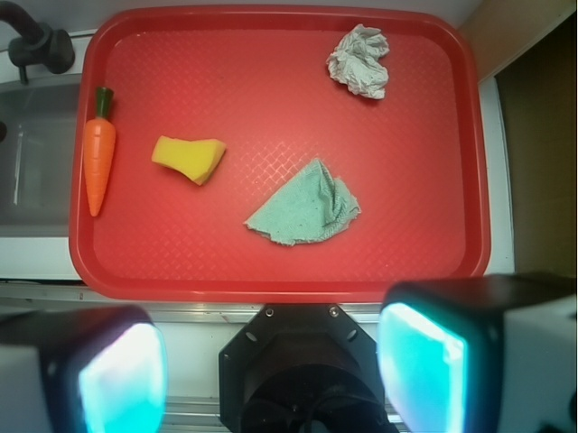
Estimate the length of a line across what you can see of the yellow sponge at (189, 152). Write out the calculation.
Actual span: about 5.7 cm
Edges: (160, 137), (216, 166)
Span in the image = sqrt((216 - 160)^2 + (166 - 137)^2) = 63 px
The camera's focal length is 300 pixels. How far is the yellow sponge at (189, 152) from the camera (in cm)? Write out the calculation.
Depth = focal length * actual span / span in the image = 300 * 5.7 / 63 = 27.1 cm
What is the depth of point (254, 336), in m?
0.274
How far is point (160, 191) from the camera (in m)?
0.292
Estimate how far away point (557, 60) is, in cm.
22.8
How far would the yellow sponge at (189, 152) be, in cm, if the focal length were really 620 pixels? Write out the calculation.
Depth = focal length * actual span / span in the image = 620 * 5.7 / 63 = 56.1 cm
